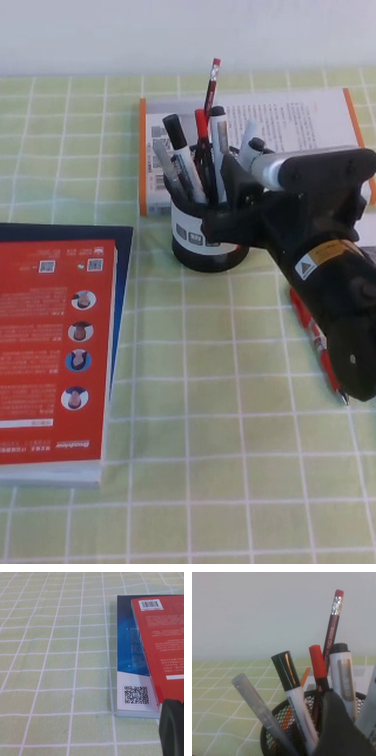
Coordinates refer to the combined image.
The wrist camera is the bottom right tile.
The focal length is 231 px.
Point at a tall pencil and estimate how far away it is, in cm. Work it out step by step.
Location: (332, 625)
Endpoints: (324, 663), (340, 590)
Apparent span = √((340 − 324)² + (663 − 590)²) = 75 px
True span ≈ 6.1 cm
Distance = focal length × true span ÷ apparent span = 231 × 6.1 ÷ 75 = 18.8 cm
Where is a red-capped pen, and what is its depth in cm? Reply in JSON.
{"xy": [318, 664], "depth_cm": 18.5}
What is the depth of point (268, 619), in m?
0.502
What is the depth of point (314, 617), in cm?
46.8
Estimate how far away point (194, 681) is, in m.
0.503
